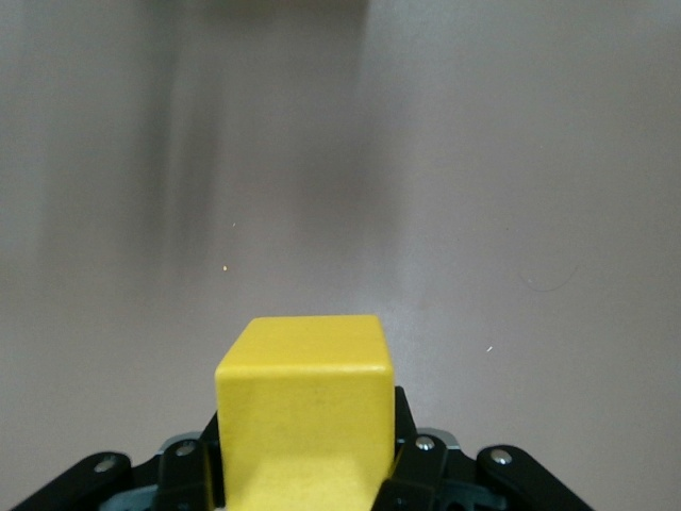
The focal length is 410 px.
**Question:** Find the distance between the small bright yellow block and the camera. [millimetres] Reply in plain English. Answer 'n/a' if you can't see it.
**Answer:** Looks like 116 millimeters.

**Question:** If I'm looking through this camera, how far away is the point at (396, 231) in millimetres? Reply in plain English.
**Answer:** 405 millimeters or so.

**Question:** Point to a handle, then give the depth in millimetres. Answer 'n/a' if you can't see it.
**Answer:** n/a

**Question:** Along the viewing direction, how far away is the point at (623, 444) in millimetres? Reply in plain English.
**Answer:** 406 millimeters, roughly.

